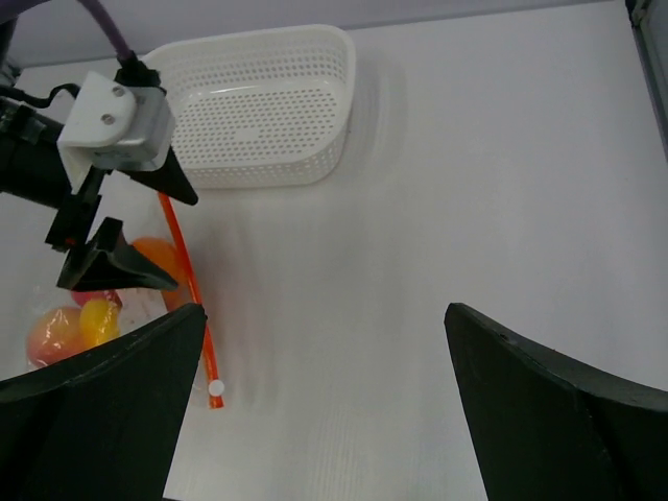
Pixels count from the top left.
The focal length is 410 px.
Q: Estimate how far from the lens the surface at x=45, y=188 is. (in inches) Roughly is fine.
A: 10 inches
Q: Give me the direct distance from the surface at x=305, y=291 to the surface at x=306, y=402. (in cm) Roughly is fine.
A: 13 centimeters
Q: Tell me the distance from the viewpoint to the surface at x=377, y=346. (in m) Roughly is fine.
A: 0.45 meters
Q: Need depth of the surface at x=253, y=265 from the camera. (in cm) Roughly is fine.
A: 53 centimeters
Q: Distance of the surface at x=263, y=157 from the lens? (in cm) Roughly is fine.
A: 59 centimeters
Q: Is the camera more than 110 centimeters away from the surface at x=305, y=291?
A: no
